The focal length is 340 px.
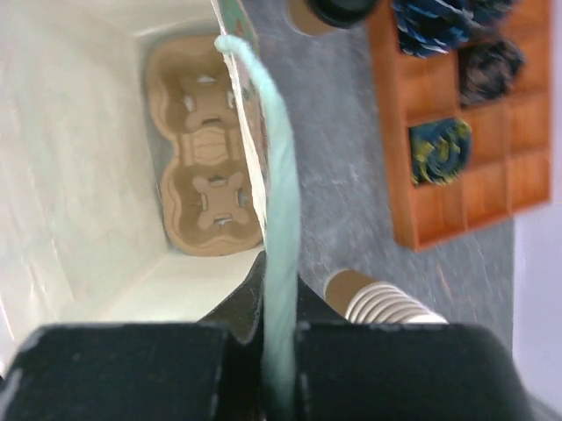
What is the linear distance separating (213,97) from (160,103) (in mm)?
51

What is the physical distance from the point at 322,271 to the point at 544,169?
1.263ft

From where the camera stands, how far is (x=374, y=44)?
0.430 meters

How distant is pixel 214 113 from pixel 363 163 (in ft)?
0.749

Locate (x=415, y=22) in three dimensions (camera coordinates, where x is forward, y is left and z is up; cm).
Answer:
(39.8, -16.0, 22.2)

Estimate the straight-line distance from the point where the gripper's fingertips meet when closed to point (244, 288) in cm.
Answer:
4.9

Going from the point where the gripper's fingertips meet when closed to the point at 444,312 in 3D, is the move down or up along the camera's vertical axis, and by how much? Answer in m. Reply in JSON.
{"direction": "down", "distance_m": 0.152}

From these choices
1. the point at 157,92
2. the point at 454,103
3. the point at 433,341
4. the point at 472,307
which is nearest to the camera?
the point at 433,341

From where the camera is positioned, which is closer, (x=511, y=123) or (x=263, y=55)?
(x=263, y=55)

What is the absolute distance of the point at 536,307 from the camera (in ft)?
1.986

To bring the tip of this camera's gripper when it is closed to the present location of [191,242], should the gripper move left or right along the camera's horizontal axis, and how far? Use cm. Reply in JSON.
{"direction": "left", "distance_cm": 8.4}

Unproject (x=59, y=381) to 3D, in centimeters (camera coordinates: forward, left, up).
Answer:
(3.1, 2.0, -1.5)

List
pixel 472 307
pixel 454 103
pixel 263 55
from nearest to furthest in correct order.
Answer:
pixel 263 55 < pixel 454 103 < pixel 472 307

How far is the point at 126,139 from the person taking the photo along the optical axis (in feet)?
1.039

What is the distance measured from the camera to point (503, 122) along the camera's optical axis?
480mm

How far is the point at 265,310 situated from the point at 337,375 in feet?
0.180

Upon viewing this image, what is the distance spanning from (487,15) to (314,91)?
21.4cm

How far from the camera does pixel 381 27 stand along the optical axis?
0.409 meters

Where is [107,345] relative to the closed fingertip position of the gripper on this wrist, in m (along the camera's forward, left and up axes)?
(-0.116, 0.015, 0.008)

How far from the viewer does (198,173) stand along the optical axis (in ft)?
1.115

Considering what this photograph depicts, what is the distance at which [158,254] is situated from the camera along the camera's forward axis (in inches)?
13.31

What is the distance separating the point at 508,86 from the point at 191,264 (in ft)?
1.488

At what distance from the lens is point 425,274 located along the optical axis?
1.807 feet

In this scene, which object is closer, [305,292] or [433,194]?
[305,292]

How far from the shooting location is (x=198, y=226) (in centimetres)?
34.1

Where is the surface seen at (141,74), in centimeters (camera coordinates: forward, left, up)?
(32.2, 13.0, 12.9)

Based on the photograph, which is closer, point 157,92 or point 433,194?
point 157,92
